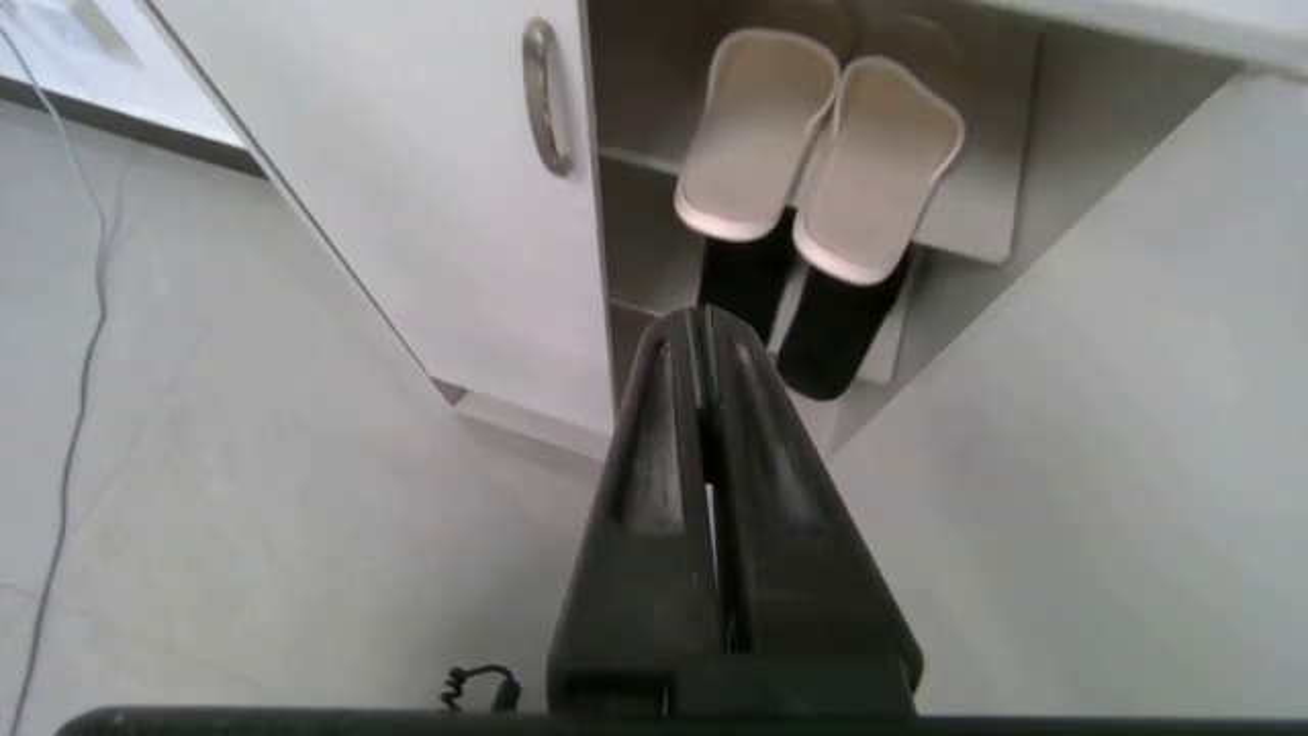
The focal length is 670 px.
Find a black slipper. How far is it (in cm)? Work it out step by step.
Position in the image: (843, 309)
Edge pixels: (800, 300), (876, 330)
Size in the image = sqrt((876 - 800)**2 + (330 - 300)**2) = 82 px
Real size ~ 7.7 cm
Depth = focal length * real size / size in the image = 670 * 7.7 / 82 = 62.9 cm
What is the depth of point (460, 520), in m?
1.030
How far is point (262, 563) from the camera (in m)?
1.016
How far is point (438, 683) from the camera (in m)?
0.954
